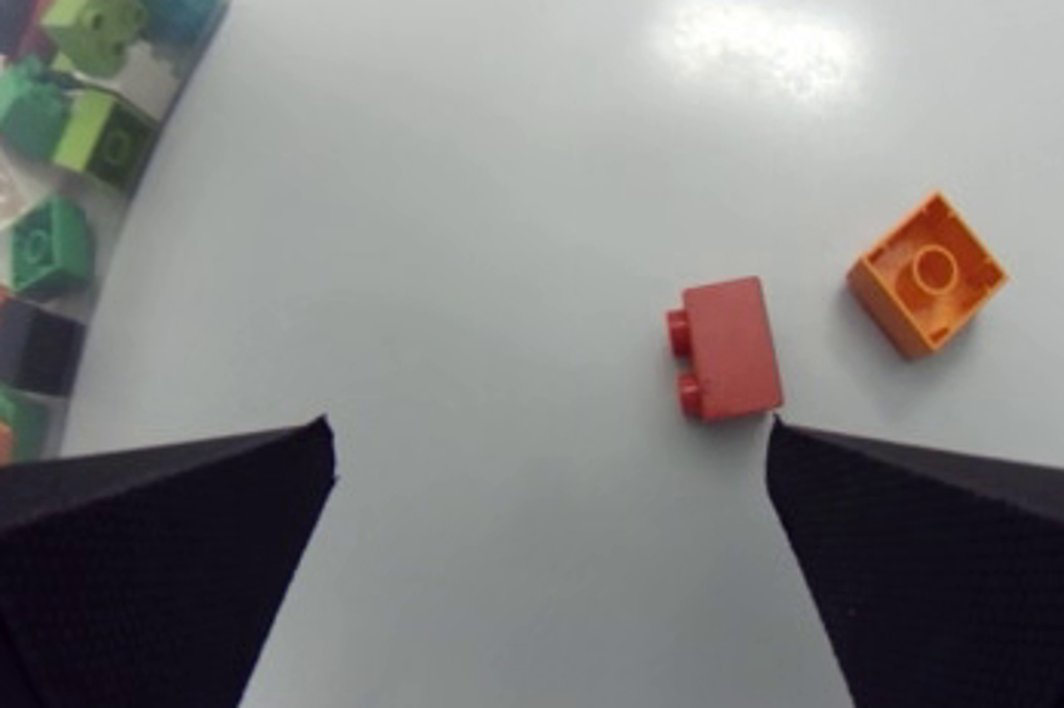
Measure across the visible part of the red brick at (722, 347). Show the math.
True size ~ 3.2 cm
Edges: (711, 282), (734, 418)
Apparent size = sqrt((734 - 711)**2 + (418 - 282)**2) = 138 px
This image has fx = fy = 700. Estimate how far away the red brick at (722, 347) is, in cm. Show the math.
Depth = focal length * true size / apparent size = 700 * 3.2 / 138 = 16.2 cm
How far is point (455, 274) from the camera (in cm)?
20.8
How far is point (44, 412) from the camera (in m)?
0.211
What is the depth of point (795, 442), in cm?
10.3
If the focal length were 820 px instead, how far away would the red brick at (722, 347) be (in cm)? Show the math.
Depth = focal length * true size / apparent size = 820 * 3.2 / 138 = 19.0 cm
